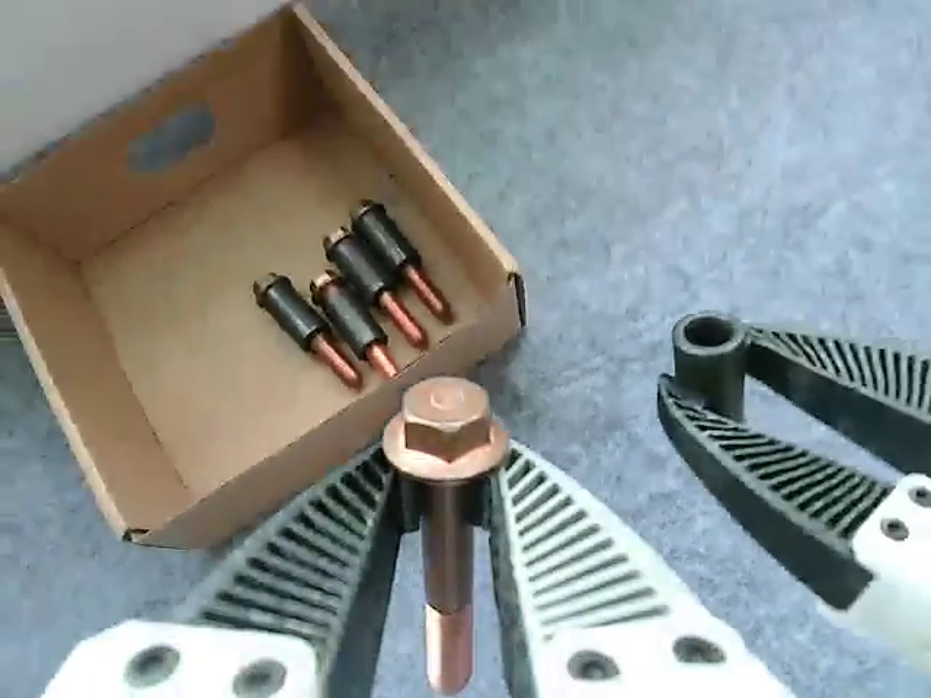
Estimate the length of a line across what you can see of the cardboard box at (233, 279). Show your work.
Physical size ~ 17.6 cm
Opposite edges: (52, 405), (422, 150)
Size in the image = sqrt((422 - 52)**2 + (405 - 150)**2) = 449 px
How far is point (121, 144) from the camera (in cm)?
32.1
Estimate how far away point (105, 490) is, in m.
0.24
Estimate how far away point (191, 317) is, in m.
0.32
